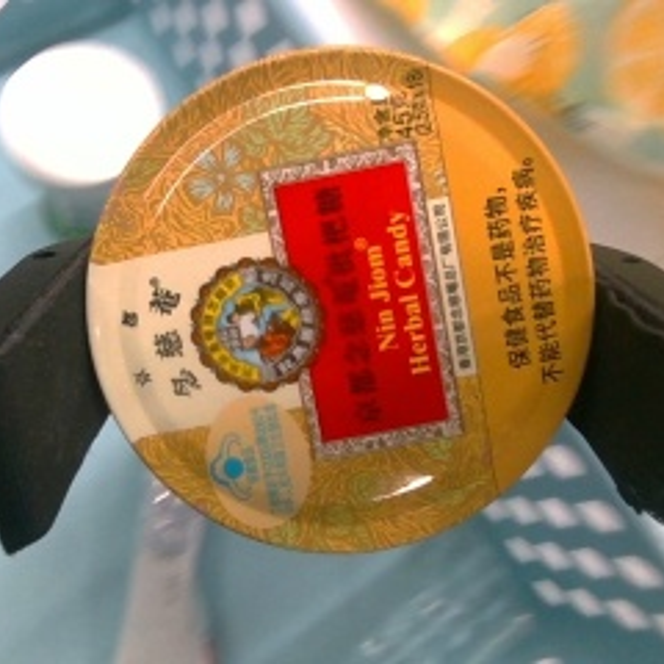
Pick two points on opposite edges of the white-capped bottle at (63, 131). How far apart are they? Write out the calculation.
Real size ≈ 4.1 cm
Edge pixels: (33, 180), (115, 48)
Apparent size = √((115 - 33)² + (180 - 48)²) = 155 px
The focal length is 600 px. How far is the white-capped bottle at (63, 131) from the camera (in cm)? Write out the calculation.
Depth = focal length · real size / apparent size = 600 · 4.1 / 155 = 15.9 cm
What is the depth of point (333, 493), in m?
0.081
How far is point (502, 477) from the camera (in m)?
0.083
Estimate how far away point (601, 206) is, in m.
0.237
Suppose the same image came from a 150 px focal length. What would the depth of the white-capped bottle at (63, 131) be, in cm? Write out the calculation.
Depth = focal length · real size / apparent size = 150 · 4.1 / 155 = 4.0 cm
